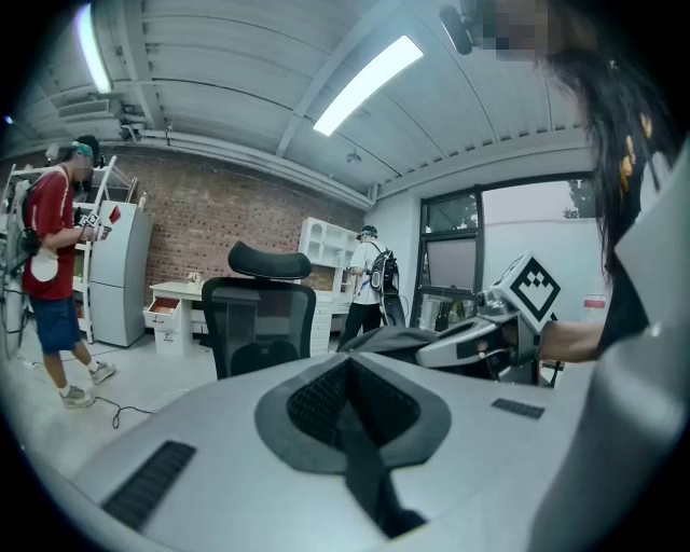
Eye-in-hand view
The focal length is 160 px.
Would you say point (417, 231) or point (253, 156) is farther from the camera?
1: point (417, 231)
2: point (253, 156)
1
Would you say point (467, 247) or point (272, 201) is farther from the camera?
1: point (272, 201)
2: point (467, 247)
1
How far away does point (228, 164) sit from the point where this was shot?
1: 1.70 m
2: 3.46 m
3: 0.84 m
1
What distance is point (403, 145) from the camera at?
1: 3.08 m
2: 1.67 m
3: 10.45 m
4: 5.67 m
2
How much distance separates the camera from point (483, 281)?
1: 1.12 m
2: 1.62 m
2
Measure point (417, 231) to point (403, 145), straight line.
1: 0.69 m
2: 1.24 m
2
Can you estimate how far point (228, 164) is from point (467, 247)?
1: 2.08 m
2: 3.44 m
2
